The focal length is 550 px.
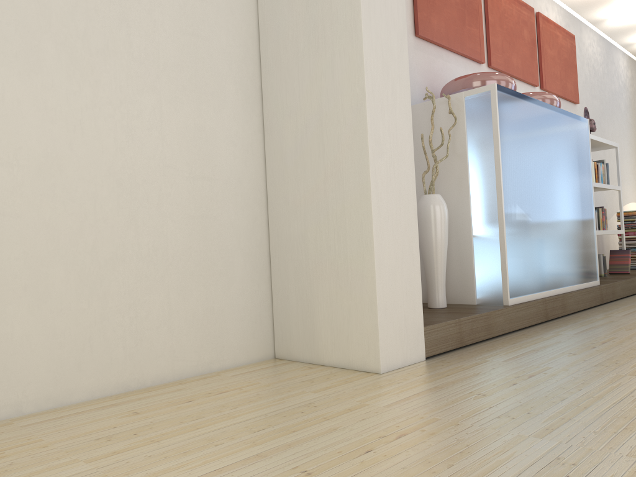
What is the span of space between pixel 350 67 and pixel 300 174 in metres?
0.58

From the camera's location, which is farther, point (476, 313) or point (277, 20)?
point (476, 313)

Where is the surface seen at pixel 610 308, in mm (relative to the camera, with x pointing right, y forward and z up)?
(2272, 4283, -548)

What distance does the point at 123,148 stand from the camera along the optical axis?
2.41 metres

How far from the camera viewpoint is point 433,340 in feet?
9.02

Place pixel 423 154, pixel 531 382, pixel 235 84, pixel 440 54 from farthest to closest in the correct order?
pixel 440 54, pixel 423 154, pixel 235 84, pixel 531 382

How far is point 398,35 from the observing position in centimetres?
268

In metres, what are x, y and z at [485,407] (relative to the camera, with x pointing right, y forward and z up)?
(0.57, 1.86, -0.57)

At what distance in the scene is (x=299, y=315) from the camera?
2.81m

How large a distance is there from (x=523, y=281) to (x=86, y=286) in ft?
8.66

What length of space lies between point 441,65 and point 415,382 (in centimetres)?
288

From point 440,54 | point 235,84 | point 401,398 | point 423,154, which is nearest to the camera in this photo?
point 401,398

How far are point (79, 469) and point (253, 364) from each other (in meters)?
1.35

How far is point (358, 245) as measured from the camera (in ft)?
8.29

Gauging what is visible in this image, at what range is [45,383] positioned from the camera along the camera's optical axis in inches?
83.9

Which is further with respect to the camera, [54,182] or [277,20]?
[277,20]

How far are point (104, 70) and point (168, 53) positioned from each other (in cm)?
35

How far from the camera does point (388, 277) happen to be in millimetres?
2520

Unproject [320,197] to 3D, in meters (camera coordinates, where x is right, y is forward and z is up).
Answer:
(0.01, 2.69, 0.20)

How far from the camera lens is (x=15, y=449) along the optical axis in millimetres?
1686

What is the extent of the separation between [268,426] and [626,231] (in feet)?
19.9

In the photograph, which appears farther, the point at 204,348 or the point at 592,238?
the point at 592,238

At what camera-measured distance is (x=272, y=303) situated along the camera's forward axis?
117 inches
